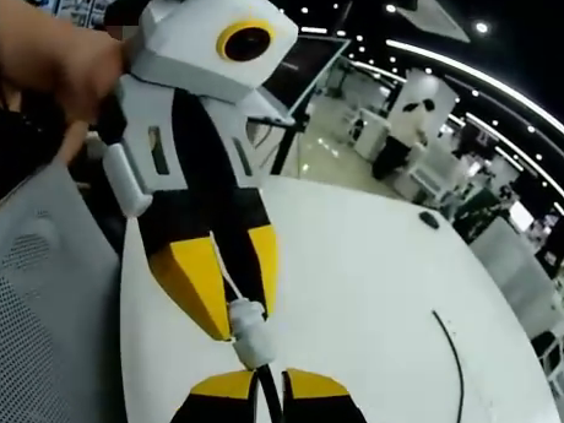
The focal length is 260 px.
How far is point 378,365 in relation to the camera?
0.31 metres

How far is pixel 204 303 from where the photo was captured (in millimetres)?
93

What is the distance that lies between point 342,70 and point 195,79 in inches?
249.00

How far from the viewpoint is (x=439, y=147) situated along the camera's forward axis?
106.73 inches

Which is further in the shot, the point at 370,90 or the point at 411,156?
the point at 370,90

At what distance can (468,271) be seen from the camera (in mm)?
727

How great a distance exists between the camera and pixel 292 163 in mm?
3004

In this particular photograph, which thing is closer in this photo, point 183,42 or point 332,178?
point 183,42

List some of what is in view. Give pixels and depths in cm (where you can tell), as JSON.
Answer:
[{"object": "thin black cable", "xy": [277, 422]}, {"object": "gland", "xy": [247, 332], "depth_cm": 10.1}]

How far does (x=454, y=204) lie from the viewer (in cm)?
269.1

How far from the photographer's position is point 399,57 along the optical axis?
491.5 centimetres

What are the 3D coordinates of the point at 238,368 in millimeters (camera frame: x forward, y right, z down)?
(246, -46, 172)

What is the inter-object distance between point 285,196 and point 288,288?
0.859ft

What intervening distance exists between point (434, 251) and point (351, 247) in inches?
14.78

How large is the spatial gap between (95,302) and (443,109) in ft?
21.34

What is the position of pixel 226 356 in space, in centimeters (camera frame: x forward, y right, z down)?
(25.4, -6.1, 16.1)

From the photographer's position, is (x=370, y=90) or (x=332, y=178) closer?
(x=332, y=178)

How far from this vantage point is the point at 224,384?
7.7 centimetres
